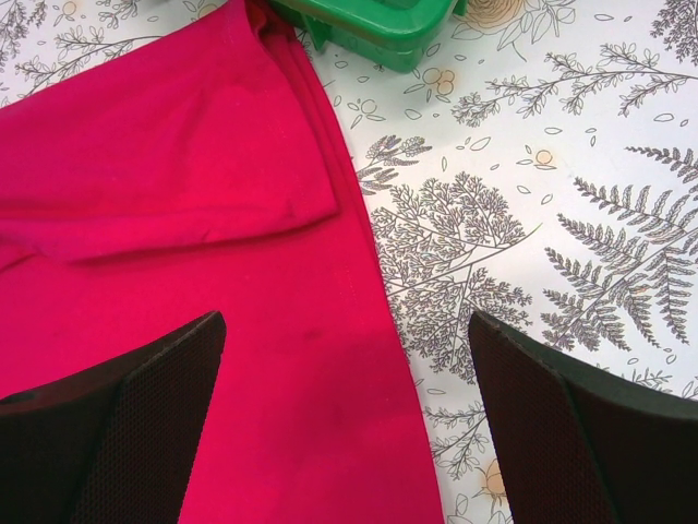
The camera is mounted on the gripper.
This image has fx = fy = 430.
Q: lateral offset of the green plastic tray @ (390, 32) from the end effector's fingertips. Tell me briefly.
1.7 cm to the right, roughly.
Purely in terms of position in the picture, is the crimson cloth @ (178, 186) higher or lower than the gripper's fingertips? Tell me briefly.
The crimson cloth @ (178, 186) is higher in the picture.
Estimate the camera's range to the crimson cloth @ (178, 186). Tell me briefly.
23.8 cm.
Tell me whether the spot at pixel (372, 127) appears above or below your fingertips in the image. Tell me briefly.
The spot at pixel (372, 127) appears above the fingertips in the image.
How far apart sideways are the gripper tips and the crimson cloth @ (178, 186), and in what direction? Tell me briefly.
Close to 9.5 cm to the left.
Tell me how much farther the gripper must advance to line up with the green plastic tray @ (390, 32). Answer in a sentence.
I'd say 9.7 cm.
